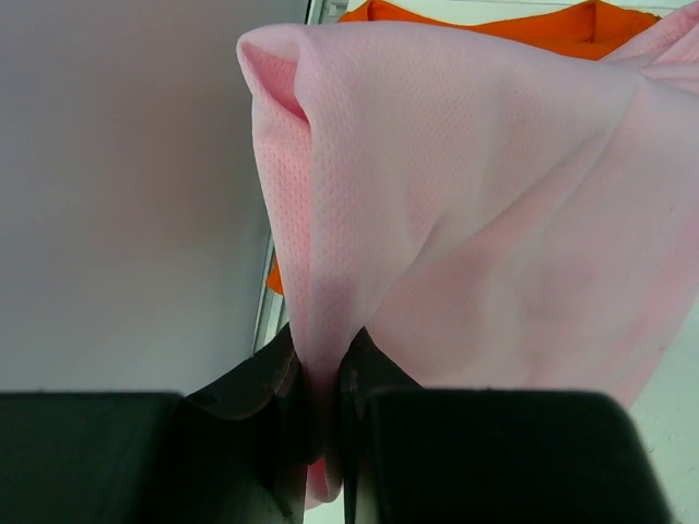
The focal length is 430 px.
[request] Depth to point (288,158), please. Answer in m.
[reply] 0.091
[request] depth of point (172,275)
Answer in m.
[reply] 0.300
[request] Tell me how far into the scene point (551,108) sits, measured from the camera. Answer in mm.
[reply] 151
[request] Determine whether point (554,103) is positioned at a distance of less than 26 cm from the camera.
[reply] Yes.
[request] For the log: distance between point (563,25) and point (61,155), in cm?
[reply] 28.5
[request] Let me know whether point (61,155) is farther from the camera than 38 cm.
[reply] No.
